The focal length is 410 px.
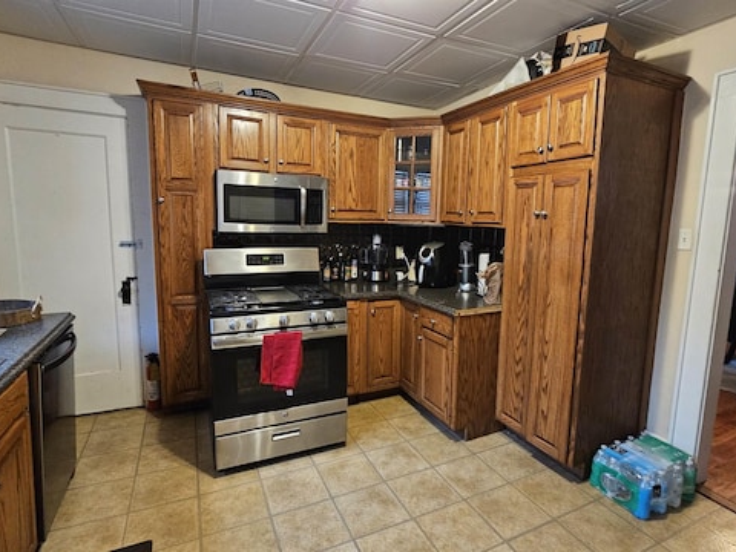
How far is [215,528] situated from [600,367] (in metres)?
2.03

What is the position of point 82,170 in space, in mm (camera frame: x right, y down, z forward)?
(-1864, -687, 2788)

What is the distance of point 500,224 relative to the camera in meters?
2.64

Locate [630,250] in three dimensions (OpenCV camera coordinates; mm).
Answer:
(1381, -132, 2106)

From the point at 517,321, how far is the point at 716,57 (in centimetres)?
165

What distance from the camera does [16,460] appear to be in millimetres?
1523

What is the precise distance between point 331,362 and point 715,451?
2.44 meters

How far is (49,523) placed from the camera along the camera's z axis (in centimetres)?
184

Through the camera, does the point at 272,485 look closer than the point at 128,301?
Yes

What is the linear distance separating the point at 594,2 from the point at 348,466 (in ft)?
8.78

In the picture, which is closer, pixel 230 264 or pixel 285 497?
pixel 285 497

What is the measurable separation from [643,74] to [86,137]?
327 cm

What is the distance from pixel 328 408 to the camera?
2.50m

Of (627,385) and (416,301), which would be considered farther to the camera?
(416,301)

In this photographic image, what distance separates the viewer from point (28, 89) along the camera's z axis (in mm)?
2601

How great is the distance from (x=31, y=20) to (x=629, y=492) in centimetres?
402

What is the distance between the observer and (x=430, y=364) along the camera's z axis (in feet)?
9.16

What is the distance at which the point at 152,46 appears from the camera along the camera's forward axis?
265 cm

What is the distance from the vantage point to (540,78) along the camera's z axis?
2.18 m

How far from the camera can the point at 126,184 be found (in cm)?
289

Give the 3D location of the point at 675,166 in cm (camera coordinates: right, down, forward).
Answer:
(163, -58, 212)
